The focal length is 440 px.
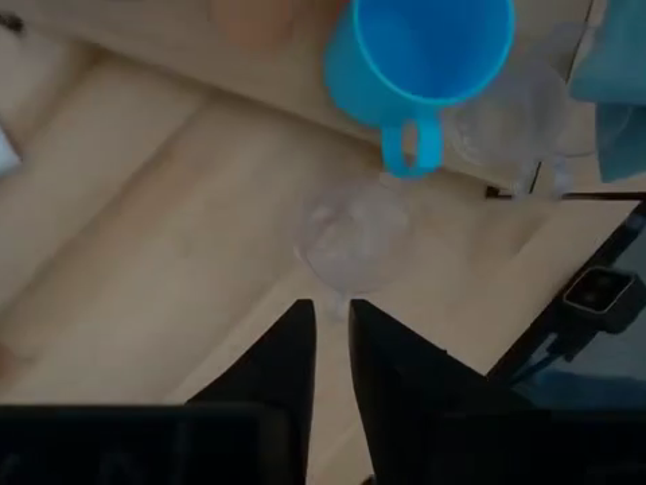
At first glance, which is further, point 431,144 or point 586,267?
point 586,267

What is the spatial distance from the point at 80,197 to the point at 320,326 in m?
0.215

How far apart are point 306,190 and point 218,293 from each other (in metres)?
0.108

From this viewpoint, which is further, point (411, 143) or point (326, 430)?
point (326, 430)

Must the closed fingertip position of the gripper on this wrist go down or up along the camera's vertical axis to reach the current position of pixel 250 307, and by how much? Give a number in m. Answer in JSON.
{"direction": "down", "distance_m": 0.033}

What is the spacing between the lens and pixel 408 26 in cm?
30.5

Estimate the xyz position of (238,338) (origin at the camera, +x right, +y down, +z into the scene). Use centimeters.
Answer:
(-6.9, 7.8, 35.1)

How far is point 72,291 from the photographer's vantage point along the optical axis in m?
0.321

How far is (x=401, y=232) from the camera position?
14.71 inches

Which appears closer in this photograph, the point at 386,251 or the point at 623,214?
the point at 386,251

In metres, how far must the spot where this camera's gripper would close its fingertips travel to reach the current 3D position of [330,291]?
0.255

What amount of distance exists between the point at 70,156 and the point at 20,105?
4.9 centimetres

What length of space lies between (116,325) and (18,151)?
0.484 ft

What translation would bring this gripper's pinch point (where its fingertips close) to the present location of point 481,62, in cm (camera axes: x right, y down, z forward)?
(8.5, -12.1, 14.0)

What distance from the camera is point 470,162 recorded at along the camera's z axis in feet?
1.098

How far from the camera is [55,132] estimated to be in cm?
31.1

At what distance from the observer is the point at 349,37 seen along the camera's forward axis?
23.3 centimetres

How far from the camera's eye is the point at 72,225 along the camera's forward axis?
317mm

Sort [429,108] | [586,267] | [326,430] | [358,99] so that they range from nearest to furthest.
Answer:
[429,108] → [358,99] → [326,430] → [586,267]

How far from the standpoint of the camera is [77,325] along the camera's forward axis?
1.060 ft

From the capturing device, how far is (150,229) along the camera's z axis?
1.083 feet

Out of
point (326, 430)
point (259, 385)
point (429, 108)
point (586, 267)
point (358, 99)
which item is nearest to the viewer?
point (259, 385)

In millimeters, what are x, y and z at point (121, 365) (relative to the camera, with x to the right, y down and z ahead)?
(-159, 97, 332)

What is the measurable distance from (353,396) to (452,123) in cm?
23.7

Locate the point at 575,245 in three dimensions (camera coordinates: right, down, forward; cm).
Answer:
(23.0, 0.3, 41.2)

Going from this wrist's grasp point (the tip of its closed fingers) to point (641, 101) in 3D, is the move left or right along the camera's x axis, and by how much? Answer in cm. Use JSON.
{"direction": "right", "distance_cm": 17.5}

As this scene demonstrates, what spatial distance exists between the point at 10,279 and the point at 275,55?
255 millimetres
